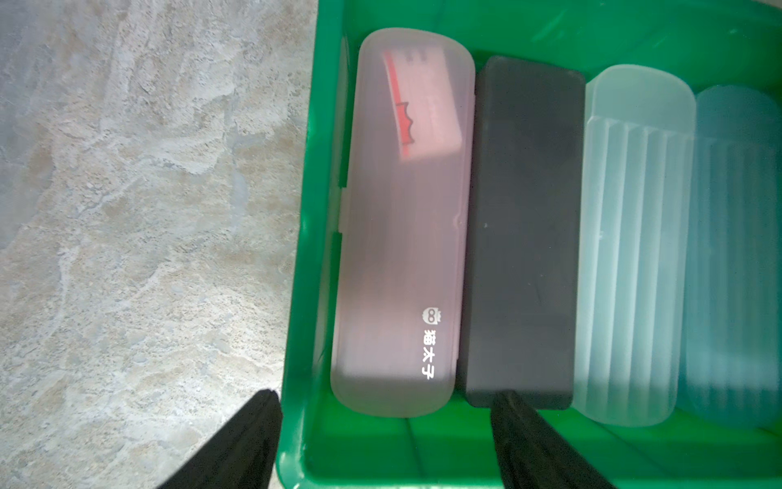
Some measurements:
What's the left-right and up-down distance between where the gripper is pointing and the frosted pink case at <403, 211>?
0.9 centimetres right and 3.3 centimetres up.
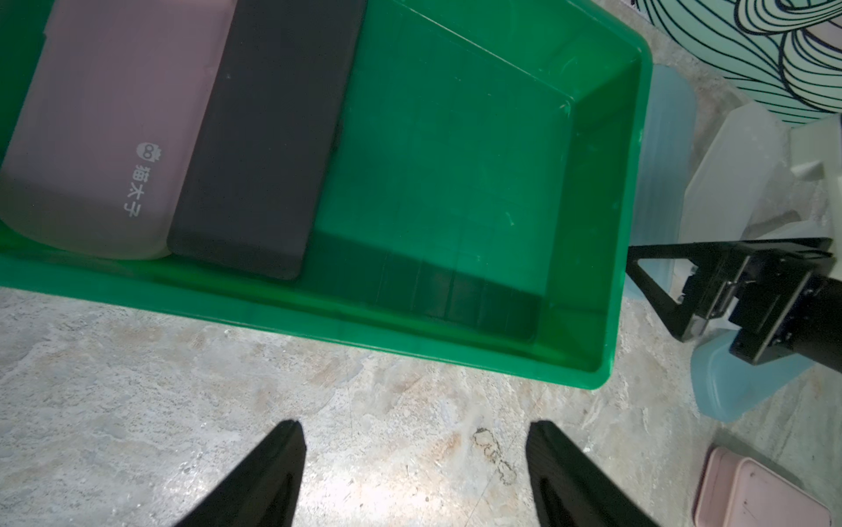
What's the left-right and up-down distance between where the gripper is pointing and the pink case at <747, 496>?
34.0 centimetres right and 24.7 centimetres down.
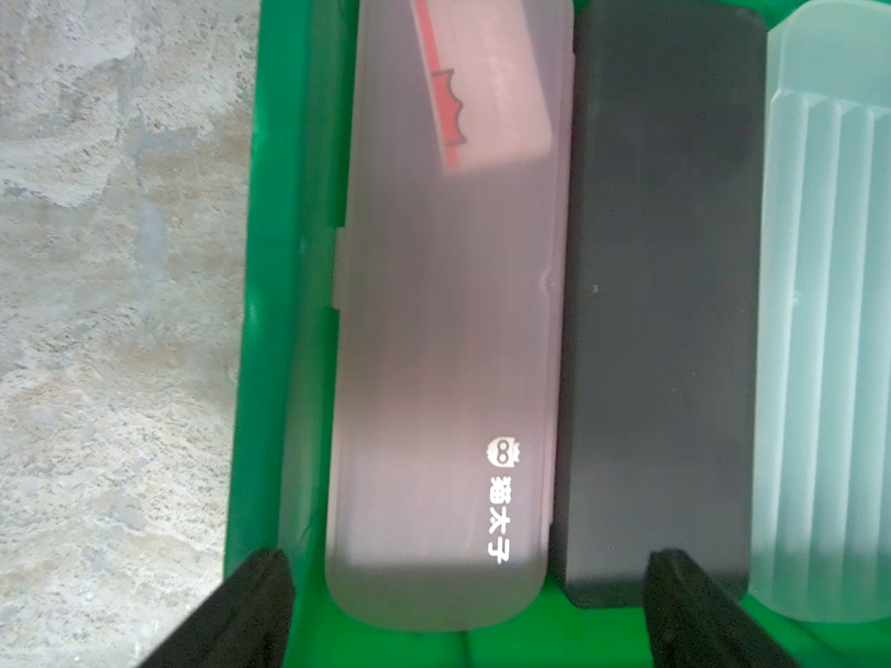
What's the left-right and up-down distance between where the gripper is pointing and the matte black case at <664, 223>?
6.6 centimetres right and 4.3 centimetres up.
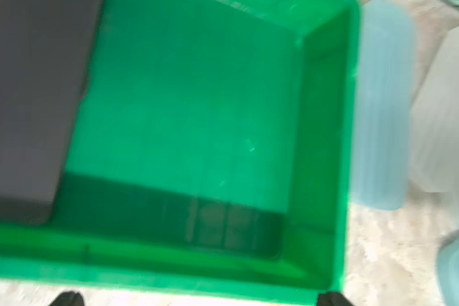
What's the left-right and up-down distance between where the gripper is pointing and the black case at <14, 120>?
12.0 centimetres left and 0.7 centimetres up.
